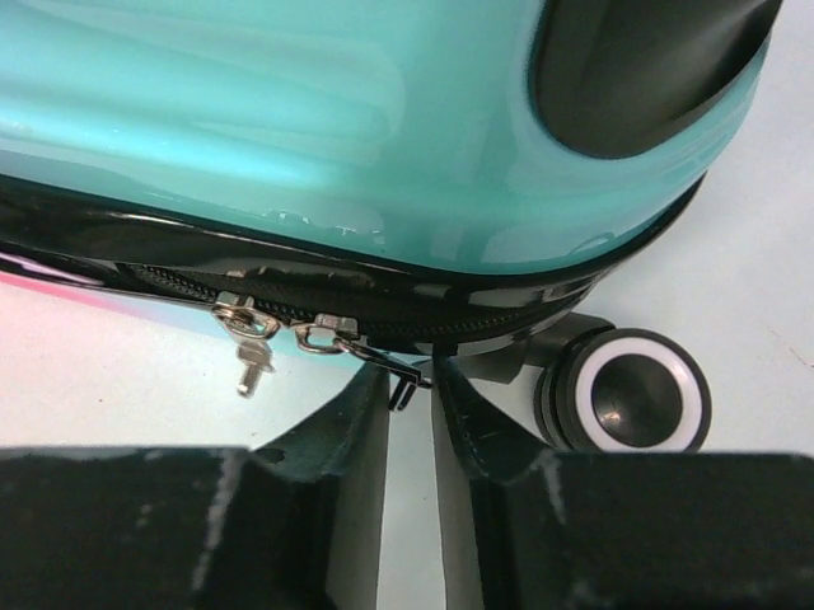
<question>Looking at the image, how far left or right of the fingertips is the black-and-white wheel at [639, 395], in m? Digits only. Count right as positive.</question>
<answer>0.100</answer>
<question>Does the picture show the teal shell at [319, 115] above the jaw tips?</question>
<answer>yes</answer>
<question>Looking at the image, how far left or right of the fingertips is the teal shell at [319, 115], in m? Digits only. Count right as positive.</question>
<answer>-0.014</answer>
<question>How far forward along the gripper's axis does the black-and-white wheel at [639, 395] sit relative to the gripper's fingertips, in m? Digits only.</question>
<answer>0.027</answer>
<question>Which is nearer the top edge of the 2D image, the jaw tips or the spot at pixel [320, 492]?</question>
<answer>the jaw tips</answer>
